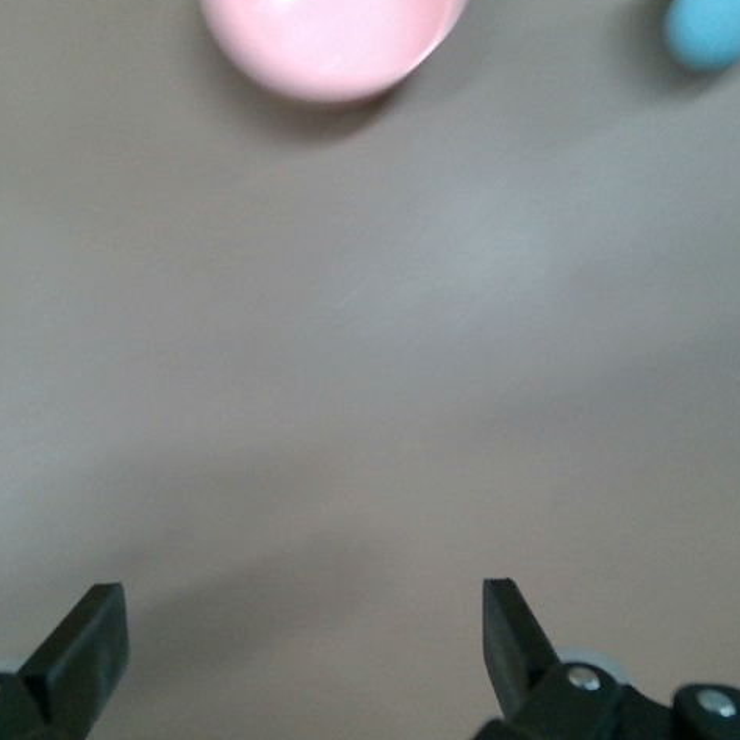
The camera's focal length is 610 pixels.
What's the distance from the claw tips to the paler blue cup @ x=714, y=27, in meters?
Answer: 0.363
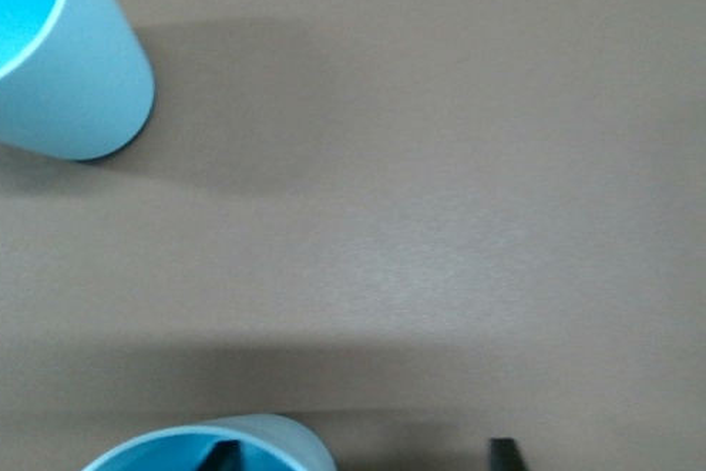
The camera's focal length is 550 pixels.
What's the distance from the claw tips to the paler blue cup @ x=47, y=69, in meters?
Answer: 0.144
